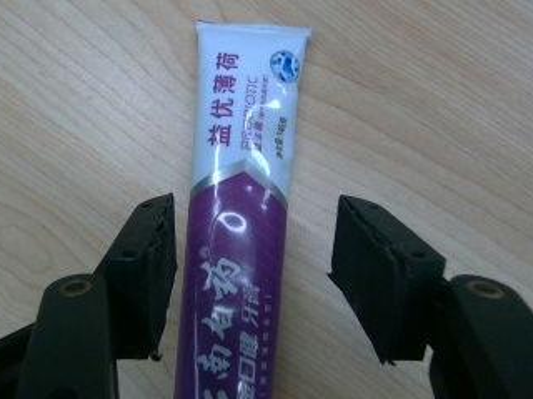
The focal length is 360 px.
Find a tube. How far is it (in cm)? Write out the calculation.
Location: (250, 54)
Opposite edges: (189, 209), (285, 215)
Size in the image = sqrt((285 - 189)^2 + (215 - 209)^2) = 96 px
Physical size ≈ 3.4 cm
Depth = focal length * physical size / size in the image = 360 * 3.4 / 96 = 12.8 cm
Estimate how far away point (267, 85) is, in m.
0.133
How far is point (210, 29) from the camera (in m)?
0.144
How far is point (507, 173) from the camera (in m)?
0.142
